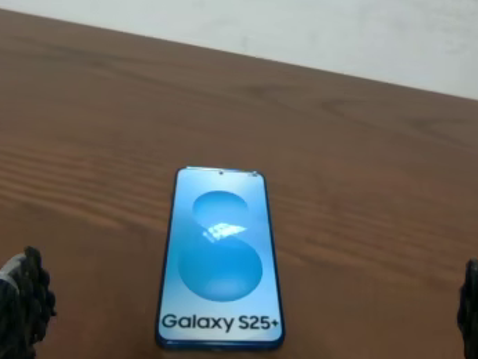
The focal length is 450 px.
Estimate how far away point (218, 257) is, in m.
0.302
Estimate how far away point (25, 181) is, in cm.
34.9
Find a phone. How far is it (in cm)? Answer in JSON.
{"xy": [220, 307], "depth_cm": 27.1}
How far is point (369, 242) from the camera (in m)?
0.351
